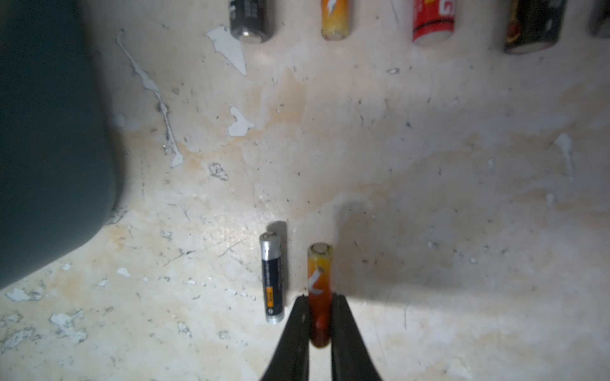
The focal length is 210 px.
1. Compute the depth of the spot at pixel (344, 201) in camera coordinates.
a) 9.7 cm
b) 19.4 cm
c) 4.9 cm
a) 9.7 cm
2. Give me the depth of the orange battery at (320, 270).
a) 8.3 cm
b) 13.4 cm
a) 8.3 cm
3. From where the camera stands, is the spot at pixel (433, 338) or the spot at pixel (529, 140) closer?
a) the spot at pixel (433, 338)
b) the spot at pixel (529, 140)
b) the spot at pixel (529, 140)
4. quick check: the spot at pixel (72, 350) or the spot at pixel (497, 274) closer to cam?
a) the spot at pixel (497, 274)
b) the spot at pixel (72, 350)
a) the spot at pixel (497, 274)
